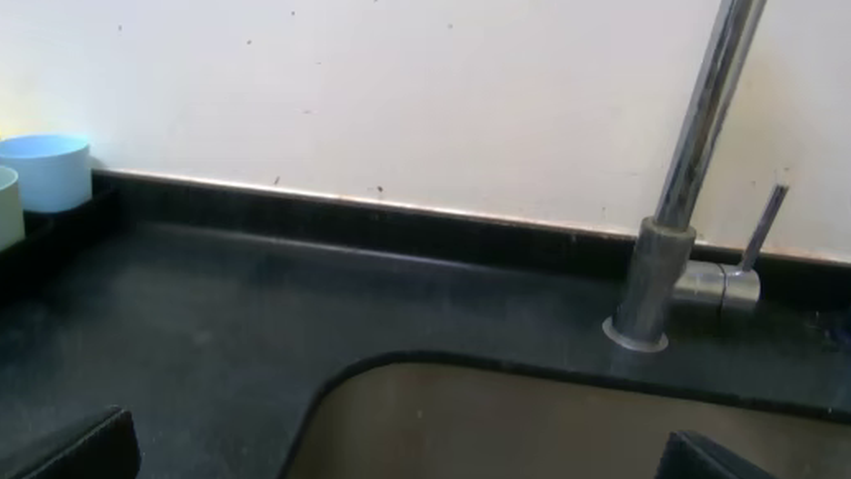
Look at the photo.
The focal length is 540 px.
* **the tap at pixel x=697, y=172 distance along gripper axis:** 26.5cm
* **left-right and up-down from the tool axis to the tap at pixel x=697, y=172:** right 18.8cm, down 3.8cm
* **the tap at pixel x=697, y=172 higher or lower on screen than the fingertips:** higher
